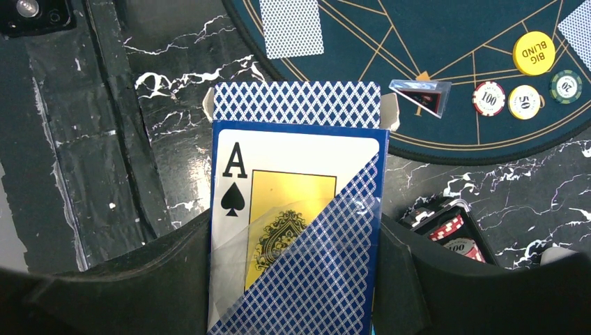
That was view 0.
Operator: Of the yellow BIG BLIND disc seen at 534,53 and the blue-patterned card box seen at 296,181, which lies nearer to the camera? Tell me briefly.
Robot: The blue-patterned card box is in front.
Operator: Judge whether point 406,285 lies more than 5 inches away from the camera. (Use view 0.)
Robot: no
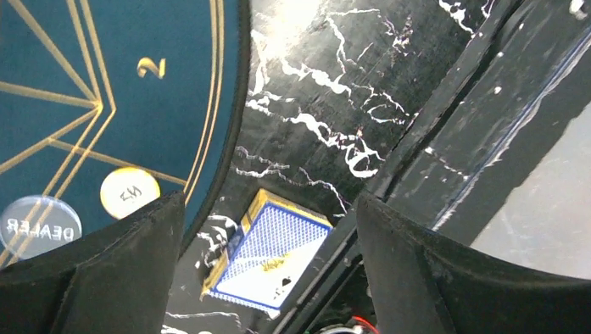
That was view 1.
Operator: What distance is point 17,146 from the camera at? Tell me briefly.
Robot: Somewhere near 8.8 inches.
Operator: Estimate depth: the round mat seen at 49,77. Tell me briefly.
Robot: It's 8.4 inches away.
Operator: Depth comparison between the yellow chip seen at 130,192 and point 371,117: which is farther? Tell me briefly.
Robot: Point 371,117 is further away.
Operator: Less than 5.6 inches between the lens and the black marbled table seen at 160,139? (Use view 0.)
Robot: no
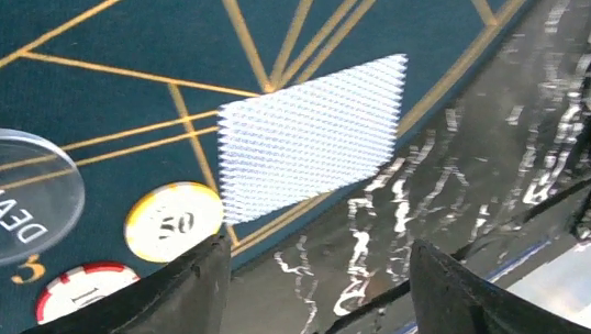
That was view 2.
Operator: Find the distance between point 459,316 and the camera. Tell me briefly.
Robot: 3.6 inches or so.
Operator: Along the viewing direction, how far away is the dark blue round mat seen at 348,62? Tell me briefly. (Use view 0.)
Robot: About 13.2 inches from the camera.
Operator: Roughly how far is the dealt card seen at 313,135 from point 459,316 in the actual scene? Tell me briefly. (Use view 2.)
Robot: It comes to 5.2 inches.
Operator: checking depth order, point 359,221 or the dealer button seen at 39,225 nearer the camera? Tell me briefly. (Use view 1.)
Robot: Point 359,221, I think.
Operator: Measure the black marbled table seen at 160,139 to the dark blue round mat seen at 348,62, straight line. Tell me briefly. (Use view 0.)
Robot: Estimated: 8.7 inches.
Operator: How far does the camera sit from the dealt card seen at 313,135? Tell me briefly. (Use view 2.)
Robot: Roughly 8.4 inches.
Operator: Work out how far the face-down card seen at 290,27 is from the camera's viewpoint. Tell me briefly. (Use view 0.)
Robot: The depth is 12.8 inches.
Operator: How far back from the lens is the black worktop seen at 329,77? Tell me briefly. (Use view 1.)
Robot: I'd estimate 10.7 inches.
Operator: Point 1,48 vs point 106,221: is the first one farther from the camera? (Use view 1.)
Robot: no
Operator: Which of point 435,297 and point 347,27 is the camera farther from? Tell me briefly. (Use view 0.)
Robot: Point 347,27.
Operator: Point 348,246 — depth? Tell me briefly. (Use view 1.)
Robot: It's 13.8 inches away.
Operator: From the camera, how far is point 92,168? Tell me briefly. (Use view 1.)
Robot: About 9.5 inches.
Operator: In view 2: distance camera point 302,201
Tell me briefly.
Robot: 9.3 inches from the camera.
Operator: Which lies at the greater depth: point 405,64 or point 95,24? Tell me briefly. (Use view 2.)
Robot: Point 405,64 is deeper.
